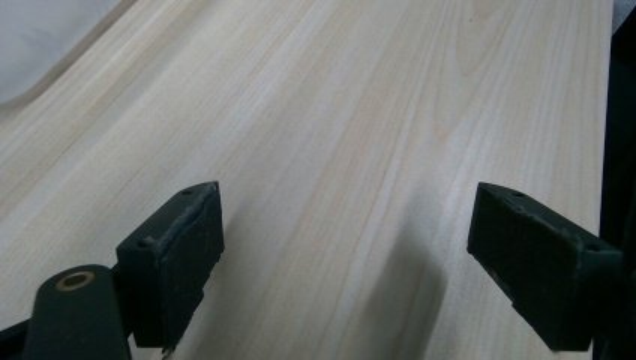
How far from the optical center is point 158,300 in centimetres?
6.3

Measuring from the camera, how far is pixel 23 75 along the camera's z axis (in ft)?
0.367

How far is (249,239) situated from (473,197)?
3.36 inches

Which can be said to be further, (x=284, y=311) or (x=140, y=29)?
(x=140, y=29)

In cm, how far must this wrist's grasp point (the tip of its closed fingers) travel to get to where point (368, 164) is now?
2.1

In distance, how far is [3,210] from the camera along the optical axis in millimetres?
103

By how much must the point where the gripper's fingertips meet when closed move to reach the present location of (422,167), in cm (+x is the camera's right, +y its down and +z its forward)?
(3.1, -1.3, 1.4)

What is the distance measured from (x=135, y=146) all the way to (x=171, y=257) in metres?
0.069

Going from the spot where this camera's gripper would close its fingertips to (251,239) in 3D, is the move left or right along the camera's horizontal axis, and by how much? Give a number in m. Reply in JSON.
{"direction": "left", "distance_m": 0.032}

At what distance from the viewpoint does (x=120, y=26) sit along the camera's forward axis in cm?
13.7

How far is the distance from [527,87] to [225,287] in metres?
0.156

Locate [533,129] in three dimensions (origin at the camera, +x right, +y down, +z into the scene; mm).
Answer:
(94, -22, 142)

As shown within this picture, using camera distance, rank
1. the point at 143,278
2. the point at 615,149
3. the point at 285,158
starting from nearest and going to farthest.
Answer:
the point at 143,278
the point at 285,158
the point at 615,149

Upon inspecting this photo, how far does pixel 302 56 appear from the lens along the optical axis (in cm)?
14.2

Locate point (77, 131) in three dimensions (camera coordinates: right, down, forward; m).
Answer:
(-0.087, -0.018, 0.116)

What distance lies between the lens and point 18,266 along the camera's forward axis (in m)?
0.097

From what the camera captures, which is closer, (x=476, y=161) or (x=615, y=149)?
(x=476, y=161)

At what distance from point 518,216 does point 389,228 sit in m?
0.048

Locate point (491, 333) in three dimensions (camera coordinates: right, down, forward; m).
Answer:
(0.057, 0.050, 0.106)

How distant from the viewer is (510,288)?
7.8cm

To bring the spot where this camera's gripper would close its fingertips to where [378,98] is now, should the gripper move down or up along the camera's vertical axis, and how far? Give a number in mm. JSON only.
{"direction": "up", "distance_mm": 42}

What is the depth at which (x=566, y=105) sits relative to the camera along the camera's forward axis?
0.149 m

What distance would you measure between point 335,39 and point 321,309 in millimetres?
115

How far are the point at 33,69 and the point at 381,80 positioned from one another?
13.1cm

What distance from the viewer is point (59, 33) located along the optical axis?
0.119 metres

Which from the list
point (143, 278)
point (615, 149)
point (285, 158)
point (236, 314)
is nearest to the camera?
point (143, 278)

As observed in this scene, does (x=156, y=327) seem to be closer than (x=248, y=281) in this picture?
Yes
